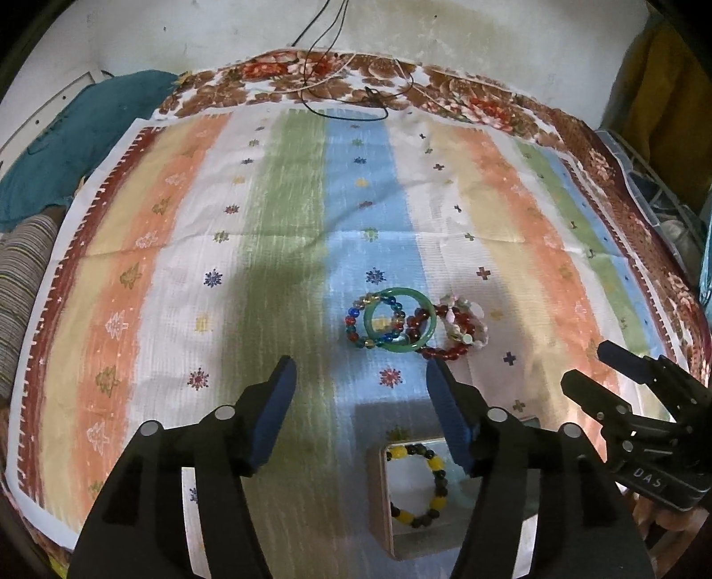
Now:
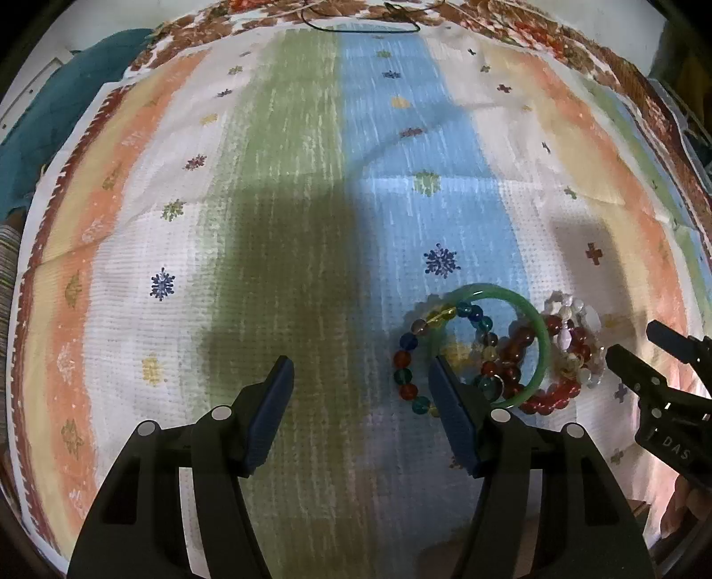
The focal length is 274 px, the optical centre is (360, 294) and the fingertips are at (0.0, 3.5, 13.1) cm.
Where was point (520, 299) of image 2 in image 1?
[419, 294]
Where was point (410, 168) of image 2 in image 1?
[362, 226]
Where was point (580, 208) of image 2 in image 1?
[475, 246]
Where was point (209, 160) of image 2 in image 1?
[242, 209]
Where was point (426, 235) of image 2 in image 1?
[368, 263]
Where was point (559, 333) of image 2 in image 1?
[446, 314]
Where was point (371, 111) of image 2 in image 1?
[343, 188]
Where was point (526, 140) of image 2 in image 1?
[442, 205]
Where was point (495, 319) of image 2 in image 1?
[405, 305]
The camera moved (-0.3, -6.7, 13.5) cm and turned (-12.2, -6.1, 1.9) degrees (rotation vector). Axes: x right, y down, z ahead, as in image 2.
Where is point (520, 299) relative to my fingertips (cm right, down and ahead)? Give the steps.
Match in image 1: (419, 294)
Lens distortion: too large to triangulate
Depth by eye ~ 14.7 cm
Right of the camera ~ 9.7 cm
Down from the camera ~ 0.3 cm
Offset = (right, down, depth) - fingertips = (9.7, 0.3, 14.7) - (0.0, 3.5, 13.1) = (9.7, -3.2, 1.6) cm
Between the fingers? no
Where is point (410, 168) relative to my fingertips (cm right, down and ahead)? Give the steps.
Match in image 1: (362, 226)
Lens distortion: too large to triangulate
Depth by eye ~ 18.3 cm
Right of the camera ~ 3.7 cm
Down from the camera ~ -9.2 cm
Offset = (right, down, depth) - fingertips = (3.7, -9.2, 18.3) - (0.0, 3.5, 13.1) = (3.7, -12.7, 5.2) cm
Between the fingers? no
